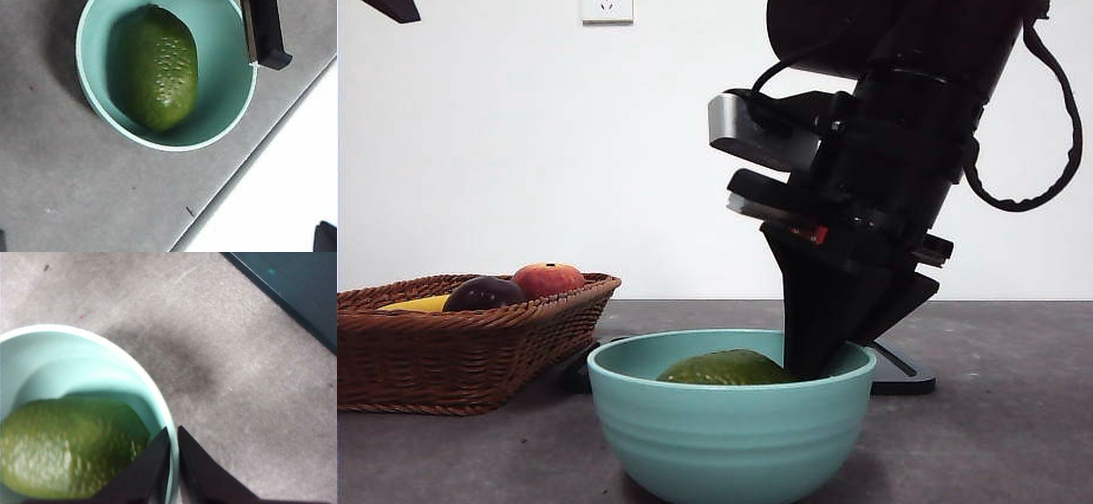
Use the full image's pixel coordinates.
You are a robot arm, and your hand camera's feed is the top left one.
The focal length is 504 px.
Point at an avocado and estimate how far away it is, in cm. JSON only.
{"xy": [159, 67], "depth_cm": 31.7}
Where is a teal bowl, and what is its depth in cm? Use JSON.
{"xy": [85, 54], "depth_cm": 31.6}
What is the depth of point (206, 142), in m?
0.31
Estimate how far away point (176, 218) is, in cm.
36.1
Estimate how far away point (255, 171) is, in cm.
38.8
